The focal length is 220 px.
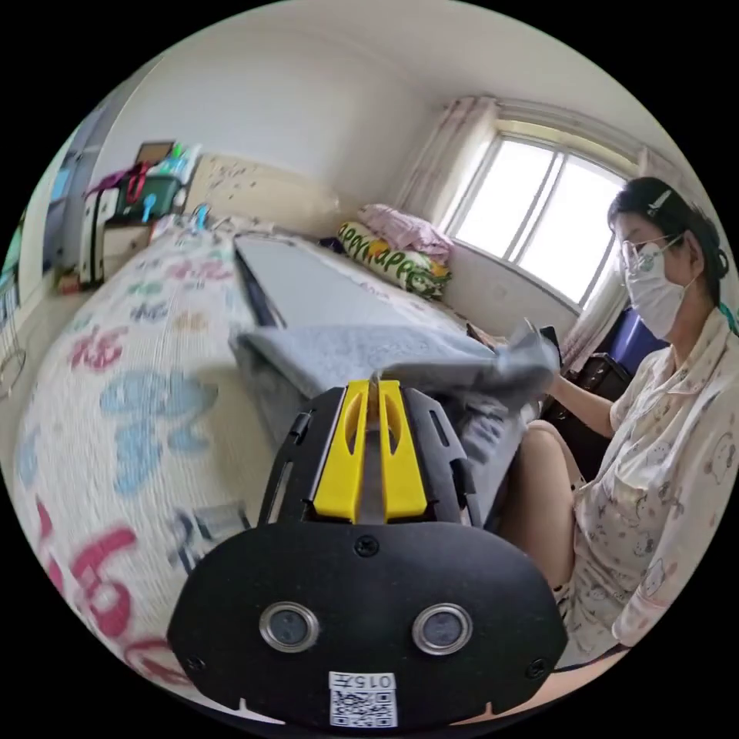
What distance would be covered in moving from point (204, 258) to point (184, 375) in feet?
2.443

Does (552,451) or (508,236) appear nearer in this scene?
(552,451)

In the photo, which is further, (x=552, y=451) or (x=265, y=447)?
(x=552, y=451)

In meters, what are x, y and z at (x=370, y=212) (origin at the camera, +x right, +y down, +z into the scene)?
(-0.008, -1.637, 1.789)

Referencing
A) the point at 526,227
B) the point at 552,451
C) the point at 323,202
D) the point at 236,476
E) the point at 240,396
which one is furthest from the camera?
the point at 323,202

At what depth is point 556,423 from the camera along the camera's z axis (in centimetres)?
87.7

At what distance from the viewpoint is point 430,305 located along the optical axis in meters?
1.635

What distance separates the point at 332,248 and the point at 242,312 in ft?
6.422

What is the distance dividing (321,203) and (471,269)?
5.875 ft

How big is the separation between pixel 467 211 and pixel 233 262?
247.9cm

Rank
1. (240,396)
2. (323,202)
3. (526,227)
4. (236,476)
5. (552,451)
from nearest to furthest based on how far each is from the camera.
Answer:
(236,476) < (240,396) < (552,451) < (526,227) < (323,202)

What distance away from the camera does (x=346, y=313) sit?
63.0 cm

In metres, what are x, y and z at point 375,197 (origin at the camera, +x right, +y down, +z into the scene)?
(0.048, -2.282, 2.198)

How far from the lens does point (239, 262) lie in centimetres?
71.5

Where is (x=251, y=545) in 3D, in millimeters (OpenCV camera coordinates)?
(-33, 46, 43)

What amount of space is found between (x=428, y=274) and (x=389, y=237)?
18.46 inches

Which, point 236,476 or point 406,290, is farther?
point 406,290

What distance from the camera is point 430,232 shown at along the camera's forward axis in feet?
5.227

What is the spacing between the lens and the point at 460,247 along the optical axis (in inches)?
70.71

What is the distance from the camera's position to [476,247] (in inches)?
72.30

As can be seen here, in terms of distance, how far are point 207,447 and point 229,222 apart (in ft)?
6.361

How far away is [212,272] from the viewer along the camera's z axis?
1.851 feet

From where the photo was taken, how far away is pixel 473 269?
176.5cm
